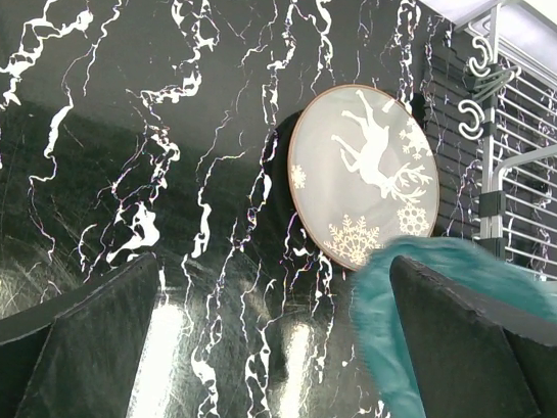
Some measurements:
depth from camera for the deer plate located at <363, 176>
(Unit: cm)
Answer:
approximately 45.7 cm
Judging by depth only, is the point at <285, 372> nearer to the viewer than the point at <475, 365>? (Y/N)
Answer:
N
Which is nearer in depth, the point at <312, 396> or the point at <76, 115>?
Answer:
the point at <76, 115>
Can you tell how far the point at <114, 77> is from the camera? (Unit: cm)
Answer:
approximately 36.2 cm
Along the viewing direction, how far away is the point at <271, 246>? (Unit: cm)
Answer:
approximately 41.0 cm
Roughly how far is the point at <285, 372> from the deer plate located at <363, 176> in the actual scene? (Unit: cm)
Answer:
approximately 22.9 cm
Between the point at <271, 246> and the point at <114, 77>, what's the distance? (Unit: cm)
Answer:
approximately 21.7 cm
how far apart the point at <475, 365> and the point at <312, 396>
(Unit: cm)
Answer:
approximately 35.8 cm
